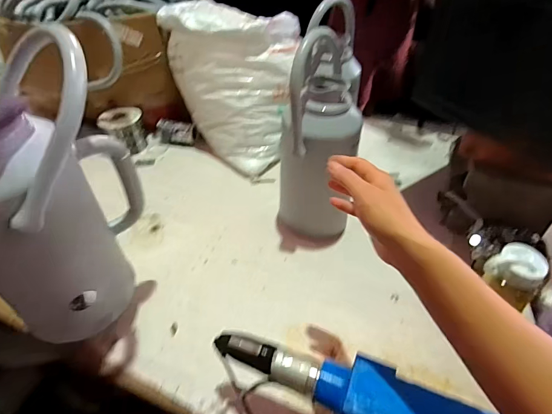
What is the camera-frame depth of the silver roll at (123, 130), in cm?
103.7
